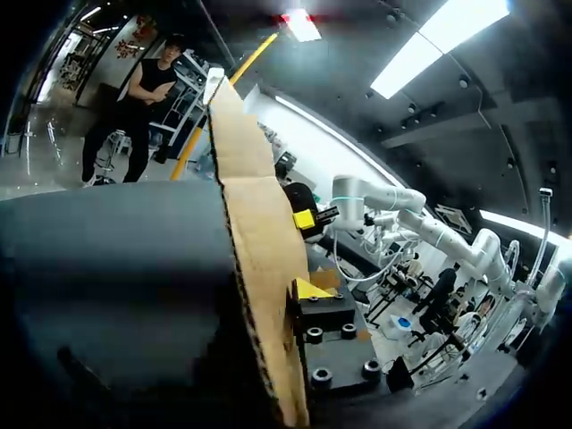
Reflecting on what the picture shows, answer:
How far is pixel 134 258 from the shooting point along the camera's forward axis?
189 millimetres

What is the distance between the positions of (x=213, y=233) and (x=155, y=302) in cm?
24.7

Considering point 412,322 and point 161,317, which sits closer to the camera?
point 161,317

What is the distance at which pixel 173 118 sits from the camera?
8.728 feet

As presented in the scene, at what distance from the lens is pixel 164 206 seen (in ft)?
1.168

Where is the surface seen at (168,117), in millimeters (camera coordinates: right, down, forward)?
(-2115, -1642, 2569)

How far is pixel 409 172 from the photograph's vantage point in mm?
4493

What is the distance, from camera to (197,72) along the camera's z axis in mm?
2375

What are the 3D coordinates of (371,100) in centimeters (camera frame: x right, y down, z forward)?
(173.4, -227.0, 316.0)

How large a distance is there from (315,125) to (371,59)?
8.991 feet

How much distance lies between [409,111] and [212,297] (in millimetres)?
3821

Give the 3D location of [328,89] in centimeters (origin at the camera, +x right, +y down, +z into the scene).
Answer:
(95.2, -280.8, 369.7)

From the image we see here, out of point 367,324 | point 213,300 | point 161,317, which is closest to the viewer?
point 161,317

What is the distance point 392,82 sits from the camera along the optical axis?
1471mm

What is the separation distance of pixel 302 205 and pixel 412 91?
10.771 feet

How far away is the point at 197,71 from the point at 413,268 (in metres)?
7.271

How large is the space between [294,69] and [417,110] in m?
2.830

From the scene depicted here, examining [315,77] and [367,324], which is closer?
[367,324]

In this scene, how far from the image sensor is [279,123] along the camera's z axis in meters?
4.741

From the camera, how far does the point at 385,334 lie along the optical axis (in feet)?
6.155

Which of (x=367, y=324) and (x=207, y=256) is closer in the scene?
(x=207, y=256)

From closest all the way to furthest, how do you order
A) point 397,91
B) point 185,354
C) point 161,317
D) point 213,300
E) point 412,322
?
1. point 185,354
2. point 161,317
3. point 213,300
4. point 397,91
5. point 412,322

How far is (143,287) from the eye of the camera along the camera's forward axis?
165 mm
